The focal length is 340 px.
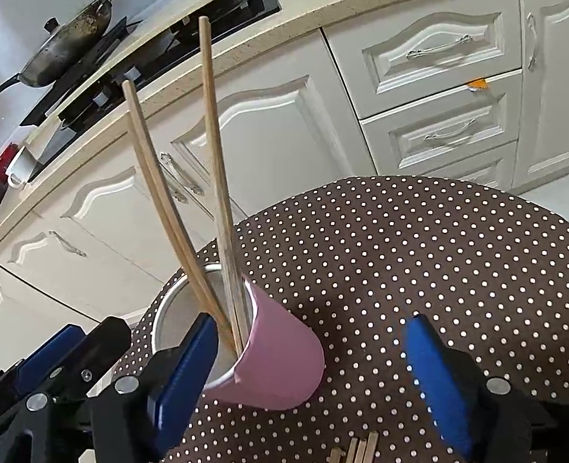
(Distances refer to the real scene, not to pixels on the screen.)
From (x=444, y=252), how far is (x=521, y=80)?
2.002ft

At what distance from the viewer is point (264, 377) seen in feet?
0.60

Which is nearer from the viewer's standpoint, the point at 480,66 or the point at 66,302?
the point at 480,66

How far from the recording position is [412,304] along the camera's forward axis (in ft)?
0.80

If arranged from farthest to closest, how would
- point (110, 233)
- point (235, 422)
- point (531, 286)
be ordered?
point (110, 233) > point (235, 422) > point (531, 286)

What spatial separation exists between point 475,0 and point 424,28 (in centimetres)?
11.9

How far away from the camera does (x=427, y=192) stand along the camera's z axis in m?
0.29

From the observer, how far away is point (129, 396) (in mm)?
74

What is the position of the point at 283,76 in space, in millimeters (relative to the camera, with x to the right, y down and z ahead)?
(-5, -271, 543)

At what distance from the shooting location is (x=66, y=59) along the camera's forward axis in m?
0.61

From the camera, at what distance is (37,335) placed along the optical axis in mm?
914

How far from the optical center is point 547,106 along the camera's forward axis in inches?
23.92

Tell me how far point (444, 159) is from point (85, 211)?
895mm

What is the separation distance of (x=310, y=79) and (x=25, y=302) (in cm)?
114.9

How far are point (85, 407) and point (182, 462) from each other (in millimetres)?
240

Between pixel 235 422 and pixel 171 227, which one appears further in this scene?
pixel 235 422

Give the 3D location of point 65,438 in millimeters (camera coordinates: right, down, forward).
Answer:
(-66, 60, 69)

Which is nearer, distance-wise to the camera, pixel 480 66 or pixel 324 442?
pixel 324 442

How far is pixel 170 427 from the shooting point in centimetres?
7.4

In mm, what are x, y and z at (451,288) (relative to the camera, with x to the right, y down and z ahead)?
(129, 44, 236)

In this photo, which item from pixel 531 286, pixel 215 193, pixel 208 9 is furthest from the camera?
pixel 208 9

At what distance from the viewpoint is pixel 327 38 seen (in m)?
0.49

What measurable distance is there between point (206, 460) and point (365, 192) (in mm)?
295
